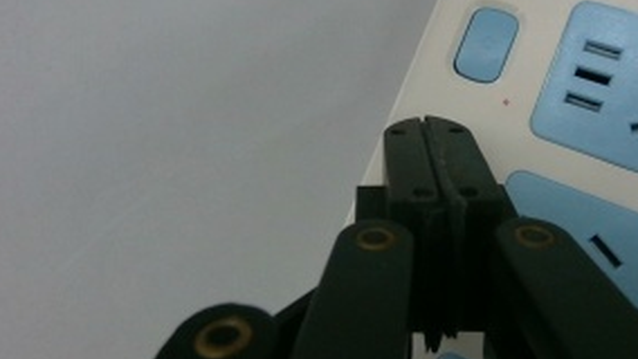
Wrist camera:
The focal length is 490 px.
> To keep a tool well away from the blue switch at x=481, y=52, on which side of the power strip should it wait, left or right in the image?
Right
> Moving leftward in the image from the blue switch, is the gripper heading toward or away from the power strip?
Away from
